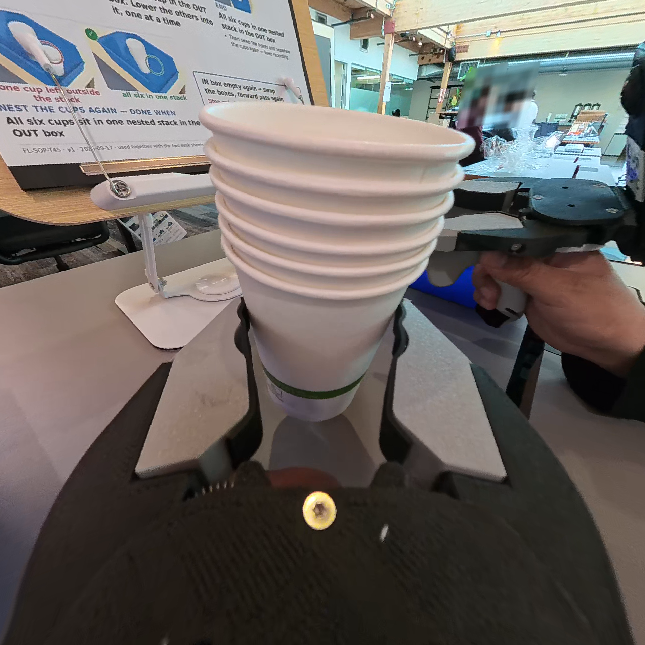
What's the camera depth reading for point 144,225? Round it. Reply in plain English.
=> I'd say 10 in.
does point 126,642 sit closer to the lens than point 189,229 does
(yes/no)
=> yes
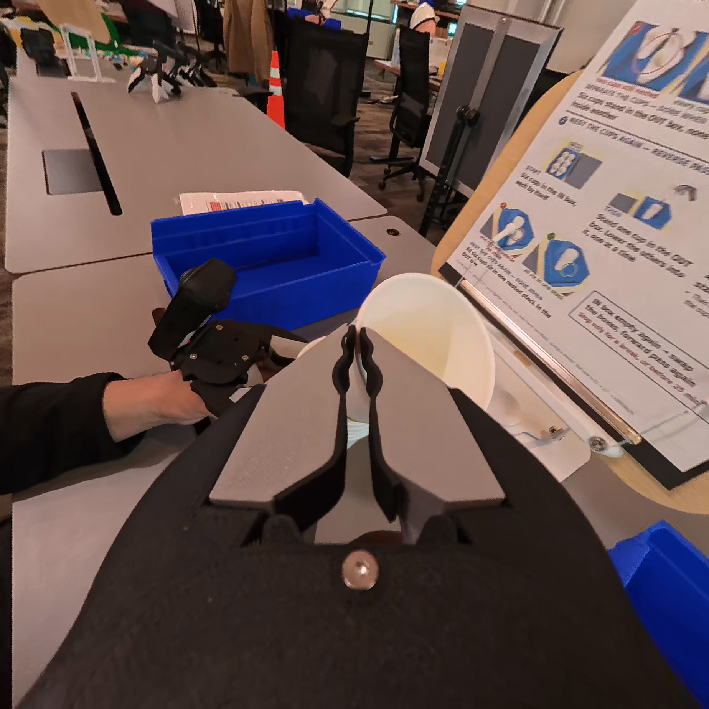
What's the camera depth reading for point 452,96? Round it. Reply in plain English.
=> I'd say 29 in.
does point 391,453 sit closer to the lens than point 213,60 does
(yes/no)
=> yes
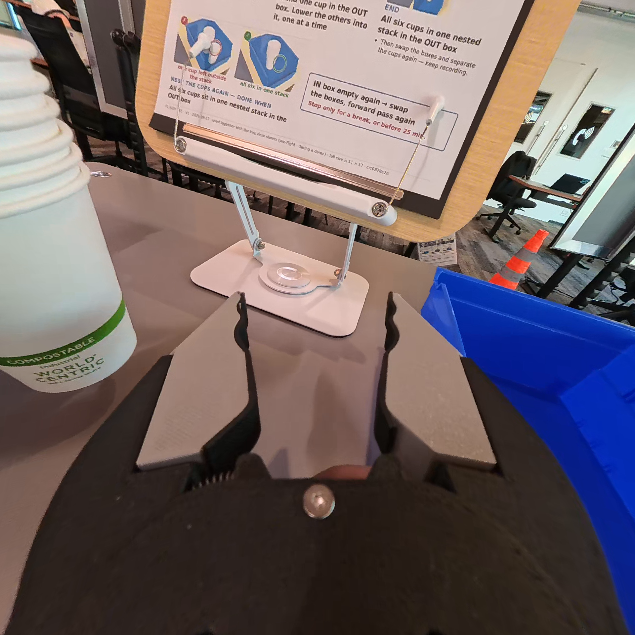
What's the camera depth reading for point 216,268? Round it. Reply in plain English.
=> I'd say 14 in.
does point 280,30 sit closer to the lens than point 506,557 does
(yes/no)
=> no
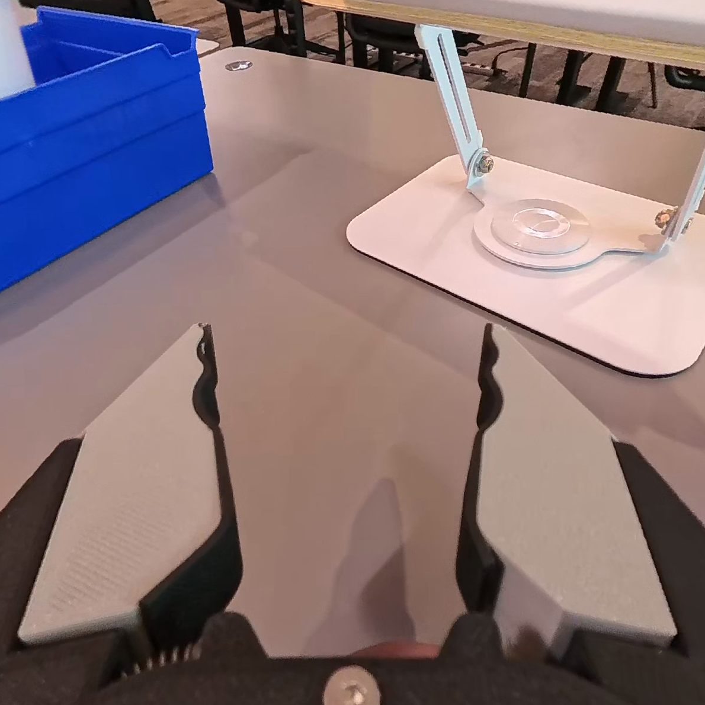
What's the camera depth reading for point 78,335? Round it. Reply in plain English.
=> I'd say 11 in.
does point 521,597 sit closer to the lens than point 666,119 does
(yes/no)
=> yes
